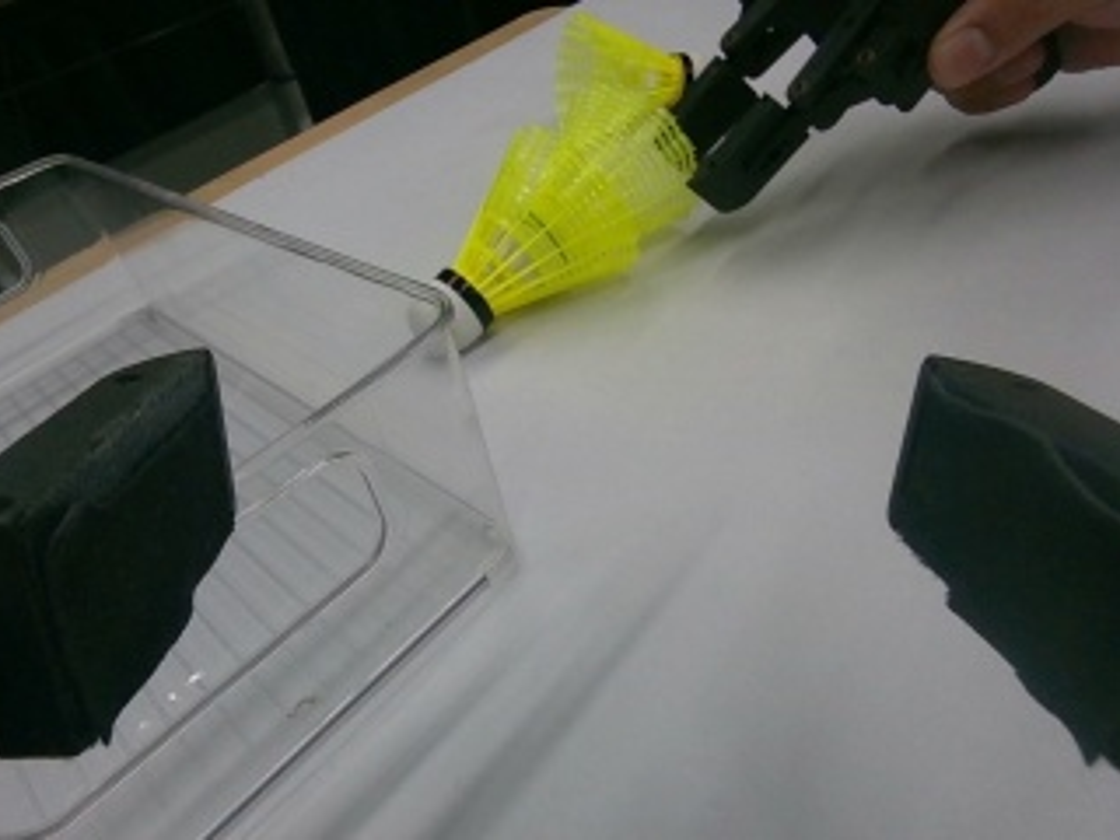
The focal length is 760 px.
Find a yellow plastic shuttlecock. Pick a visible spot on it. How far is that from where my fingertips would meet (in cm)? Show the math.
Where the fingertips would meet: pixel (575, 433), depth ~ 11.2 cm
Yellow plastic shuttlecock: pixel (586, 190), depth ~ 27.8 cm
Forward = object depth - fingertip depth = 27.8 - 11.2 = 16.6 cm
Right of the fingertips ~ 1.9 cm
Down from the fingertips ~ -8.6 cm
Straight-line distance = sqrt(forward**2 + right**2 + down**2) = sqrt(16.6**2 + 1.9**2 + (-8.6)**2) = 18.8 cm
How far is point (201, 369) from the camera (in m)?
0.091
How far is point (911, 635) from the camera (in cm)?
16.3
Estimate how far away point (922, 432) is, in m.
0.086
